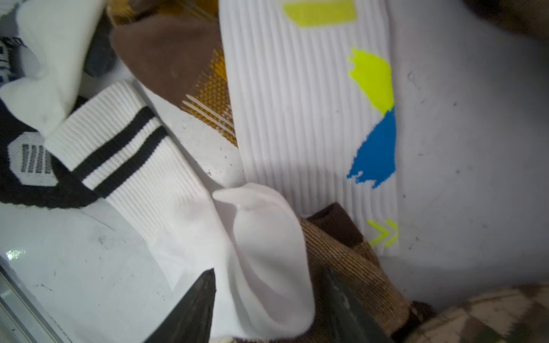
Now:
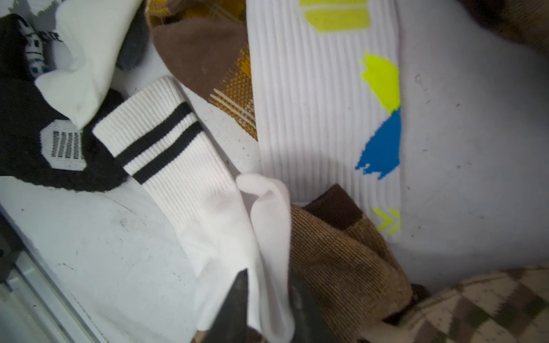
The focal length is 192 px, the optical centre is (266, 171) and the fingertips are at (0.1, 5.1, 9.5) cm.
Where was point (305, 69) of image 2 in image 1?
[286, 70]
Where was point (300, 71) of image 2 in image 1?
[281, 71]
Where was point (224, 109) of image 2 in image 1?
[199, 116]
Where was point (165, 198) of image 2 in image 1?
[133, 211]
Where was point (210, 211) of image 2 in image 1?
[180, 221]
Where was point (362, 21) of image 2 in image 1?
[348, 14]
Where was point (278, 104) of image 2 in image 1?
[258, 109]
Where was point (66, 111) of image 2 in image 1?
[33, 123]
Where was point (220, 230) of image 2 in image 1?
[193, 240]
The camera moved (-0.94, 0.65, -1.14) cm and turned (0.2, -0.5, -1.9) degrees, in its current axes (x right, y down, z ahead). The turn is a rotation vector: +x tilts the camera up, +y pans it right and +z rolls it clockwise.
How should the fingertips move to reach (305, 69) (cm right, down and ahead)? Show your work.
Match in image 1: (286, 70)
Lens distortion: small
With the camera's turn undone = (286, 70) rotated by (-0.2, 0.5, 1.9) degrees = (291, 71)
Parallax in x = 291 - 305 = -14 px
Pixels from centre = 291 - 266 = 25 px
Depth = (focal length * move right - pixels from centre * move ahead) / parallax = (192 * (-0.94) - 25 * (-1.14)) / (-14) = (-180.48 - (-28.5)) / (-14) = -151.98 / (-14) = 10.9 cm
Right of the camera: about 2.2 cm
Down from the camera: about -5.4 cm
Offset = (right, down, depth) - fingertips = (2.2, -5.4, 10.9) - (0.1, 5.1, 9.5) = (2.1, -10.5, 1.4) cm
Between the fingers? no
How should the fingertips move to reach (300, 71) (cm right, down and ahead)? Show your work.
Match in image 1: (281, 71)
Lens distortion: small
With the camera's turn undone = (281, 71) rotated by (-0.2, 0.5, 1.9) degrees = (286, 72)
Parallax in x = 286 - 300 = -14 px
Pixels from centre = 286 - 266 = 20 px
Depth = (focal length * move right - pixels from centre * move ahead) / parallax = (192 * (-0.94) - 20 * (-1.14)) / (-14) = (-180.48 - (-22.8)) / (-14) = -157.68 / (-14) = 11.3 cm
Right of the camera: about 2.0 cm
Down from the camera: about -5.5 cm
Offset = (right, down, depth) - fingertips = (2.0, -5.5, 11.3) - (0.1, 5.1, 9.5) = (1.9, -10.6, 1.8) cm
Between the fingers? no
